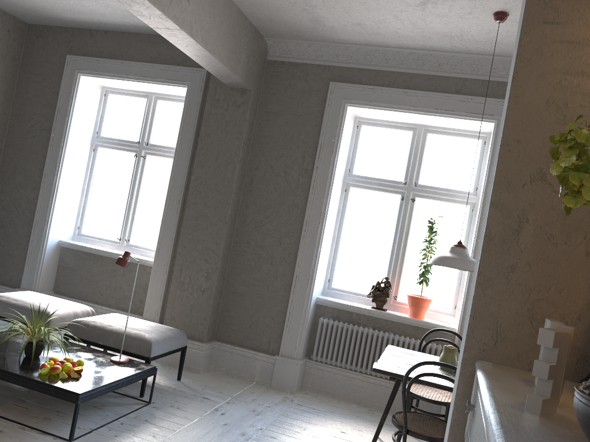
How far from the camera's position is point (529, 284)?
47.9 inches

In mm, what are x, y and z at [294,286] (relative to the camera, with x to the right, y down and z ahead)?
(-218, 622, 4850)

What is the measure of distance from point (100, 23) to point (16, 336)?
3361 mm

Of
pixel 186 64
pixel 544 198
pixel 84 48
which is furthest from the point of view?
pixel 84 48

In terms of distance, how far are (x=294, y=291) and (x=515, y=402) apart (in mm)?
4008

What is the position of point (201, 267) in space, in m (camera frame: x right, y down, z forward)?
(-1.11, 0.45, 4.93)

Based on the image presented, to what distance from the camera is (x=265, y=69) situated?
512 cm

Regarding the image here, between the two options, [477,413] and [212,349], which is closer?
[477,413]

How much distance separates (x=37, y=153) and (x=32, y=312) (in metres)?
2.88

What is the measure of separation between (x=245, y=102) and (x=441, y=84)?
1849mm

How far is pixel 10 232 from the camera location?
579 centimetres

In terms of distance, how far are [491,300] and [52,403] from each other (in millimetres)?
3461

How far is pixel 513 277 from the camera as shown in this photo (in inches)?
48.3

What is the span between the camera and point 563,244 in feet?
3.95

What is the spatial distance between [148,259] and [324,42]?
2.92 meters

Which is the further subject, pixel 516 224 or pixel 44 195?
pixel 44 195

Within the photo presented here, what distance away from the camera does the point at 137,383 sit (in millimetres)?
4283

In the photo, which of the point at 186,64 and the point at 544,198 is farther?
the point at 186,64

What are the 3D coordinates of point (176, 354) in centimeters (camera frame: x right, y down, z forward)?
(-135, 128, 492)

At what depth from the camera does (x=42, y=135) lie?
577cm

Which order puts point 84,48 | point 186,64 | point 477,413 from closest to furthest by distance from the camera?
1. point 477,413
2. point 186,64
3. point 84,48

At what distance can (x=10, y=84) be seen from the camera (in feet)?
19.2

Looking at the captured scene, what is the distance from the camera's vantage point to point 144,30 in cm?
543
